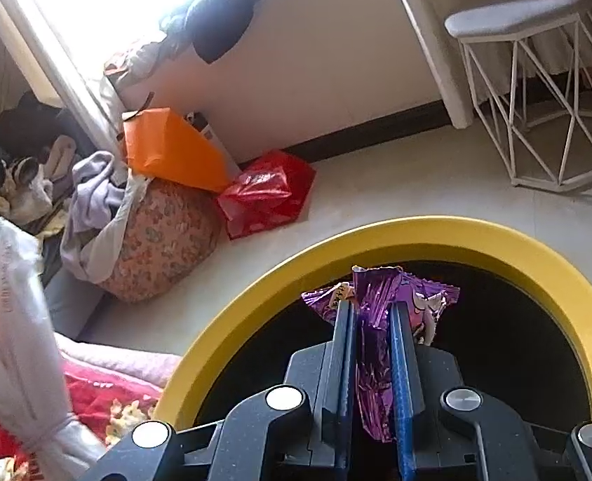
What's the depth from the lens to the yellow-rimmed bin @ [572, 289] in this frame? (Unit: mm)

159 mm

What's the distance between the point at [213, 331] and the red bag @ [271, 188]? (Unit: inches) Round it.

46 in

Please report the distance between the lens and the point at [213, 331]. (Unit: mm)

289 mm

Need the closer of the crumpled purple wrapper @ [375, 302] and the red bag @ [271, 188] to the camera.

the crumpled purple wrapper

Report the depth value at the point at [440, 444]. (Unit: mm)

70 mm

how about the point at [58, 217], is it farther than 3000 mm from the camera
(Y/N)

N

